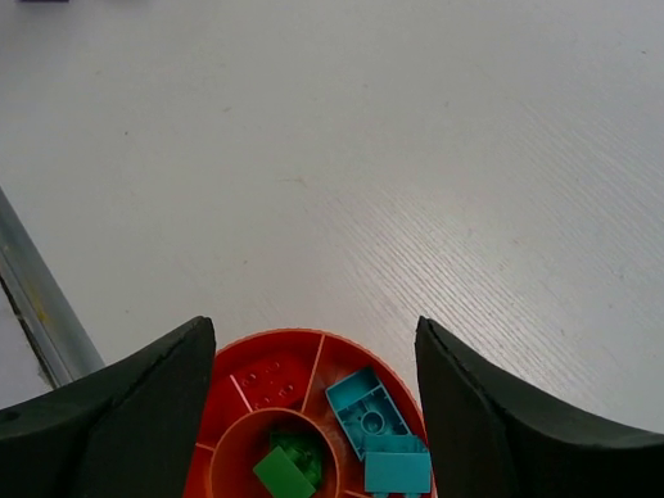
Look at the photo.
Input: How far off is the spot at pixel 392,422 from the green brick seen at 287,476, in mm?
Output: 63 millimetres
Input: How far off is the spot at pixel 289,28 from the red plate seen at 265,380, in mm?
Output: 328 millimetres
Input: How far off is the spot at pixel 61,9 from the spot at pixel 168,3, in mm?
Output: 119 millimetres
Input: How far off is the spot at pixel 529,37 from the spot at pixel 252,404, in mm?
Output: 365 millimetres
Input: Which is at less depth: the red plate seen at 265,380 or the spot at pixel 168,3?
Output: the red plate seen at 265,380
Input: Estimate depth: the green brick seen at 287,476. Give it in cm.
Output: 25.4 centimetres
